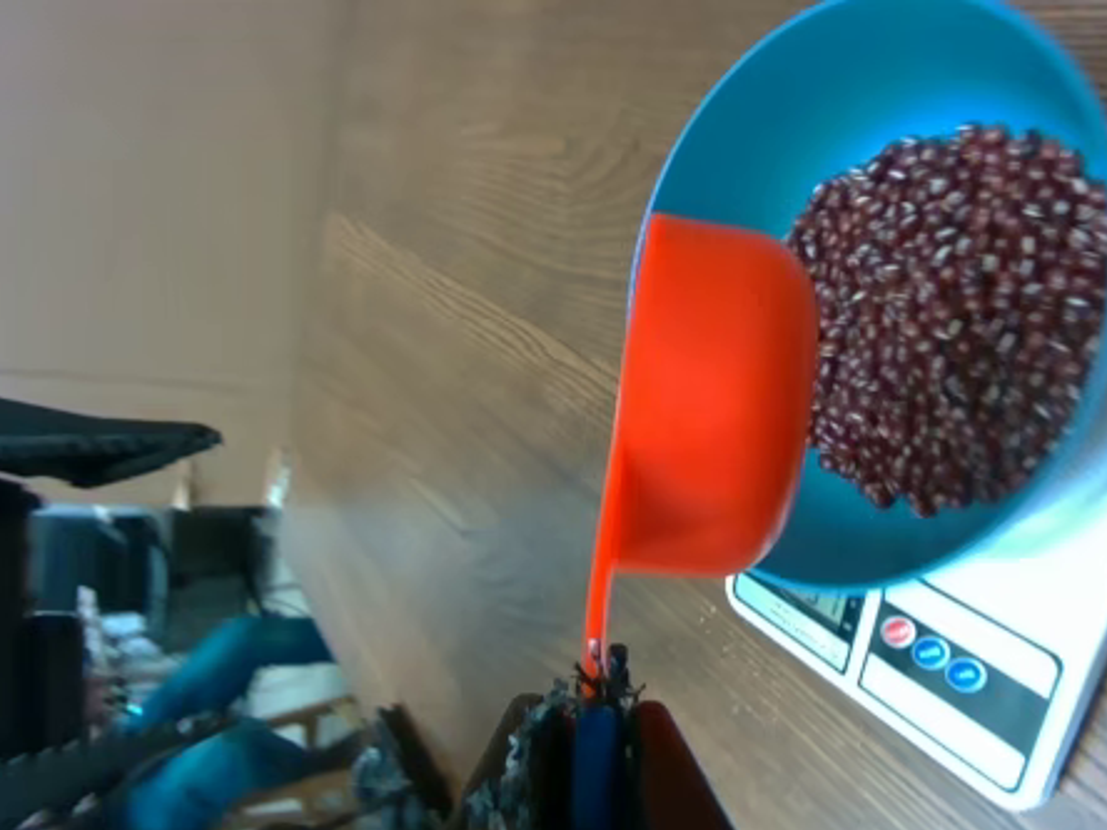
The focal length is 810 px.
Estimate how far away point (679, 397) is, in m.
0.121
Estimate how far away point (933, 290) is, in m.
0.250
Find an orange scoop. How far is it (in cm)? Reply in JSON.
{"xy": [716, 365], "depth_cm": 12.2}
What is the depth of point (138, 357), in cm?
85.1
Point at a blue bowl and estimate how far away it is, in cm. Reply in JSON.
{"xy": [883, 71], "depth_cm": 24.5}
